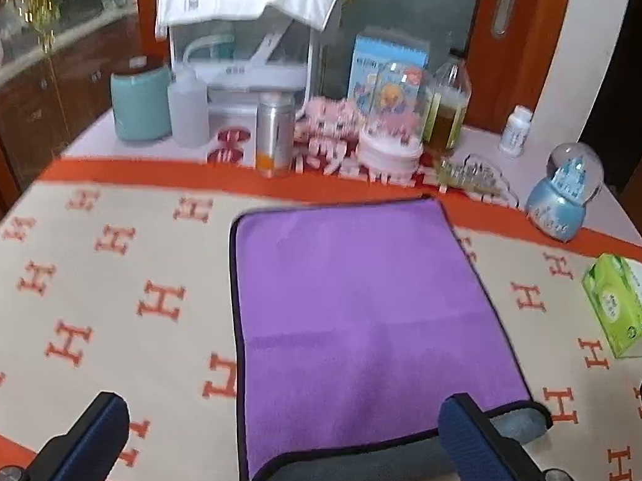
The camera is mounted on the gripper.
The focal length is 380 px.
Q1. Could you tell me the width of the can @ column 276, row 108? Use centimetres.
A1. 5.2 centimetres

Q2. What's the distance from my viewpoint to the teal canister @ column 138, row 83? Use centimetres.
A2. 50.7 centimetres

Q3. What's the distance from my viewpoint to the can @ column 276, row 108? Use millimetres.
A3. 462 millimetres

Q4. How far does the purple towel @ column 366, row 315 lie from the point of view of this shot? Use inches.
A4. 14.9 inches

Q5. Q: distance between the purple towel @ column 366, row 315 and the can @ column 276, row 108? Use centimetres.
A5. 29.1 centimetres

